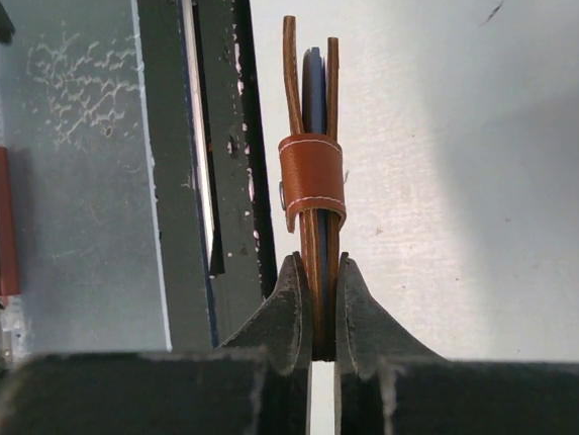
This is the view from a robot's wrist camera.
Operator: Determine the distance from the blue card at (313, 85) to the holder at (312, 176). I need it in m.
Robot: About 0.032 m.
Operator: Which is closer: the spot at pixel (513, 341), the blue card at (313, 85)?
Robot: The nearer one is the blue card at (313, 85).
Operator: Compare the depth of the holder at (312, 176) and the spot at pixel (571, 58). Which is farther?
Robot: I think the spot at pixel (571, 58).
